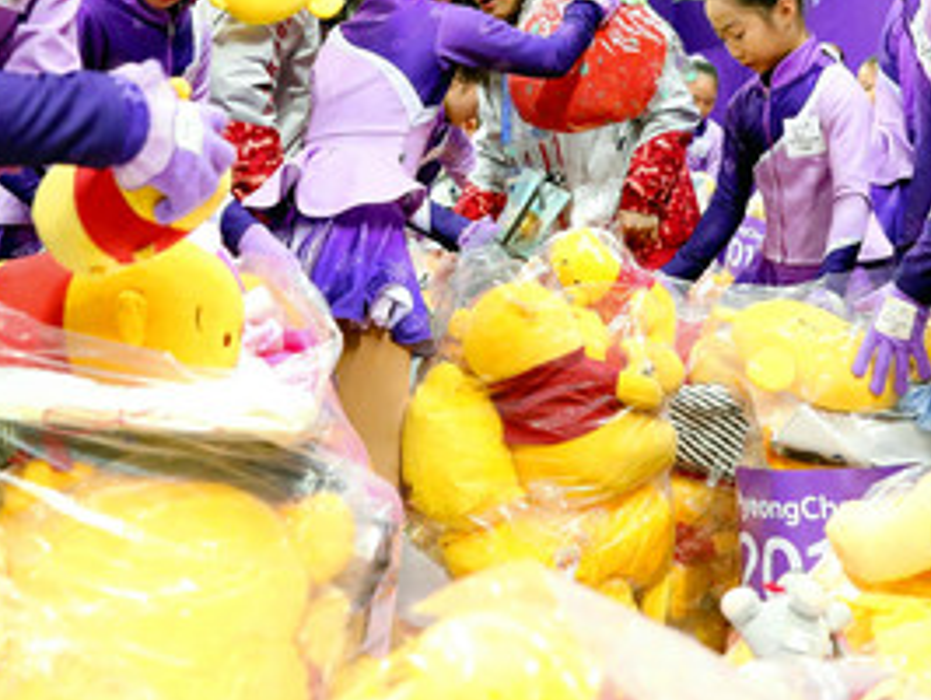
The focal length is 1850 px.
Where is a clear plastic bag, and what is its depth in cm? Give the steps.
Location: (554, 421)
Edges: (547, 250), (565, 572)
Apparent size = sqrt((565 - 547)^2 + (572 - 250)^2) = 323 px
Physical size ≈ 45.2 cm
Depth = focal length * physical size / apparent size = 1850 * 45.2 / 323 = 258.9 cm
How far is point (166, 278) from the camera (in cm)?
161.7
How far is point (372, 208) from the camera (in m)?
2.79
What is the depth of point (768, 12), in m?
3.65
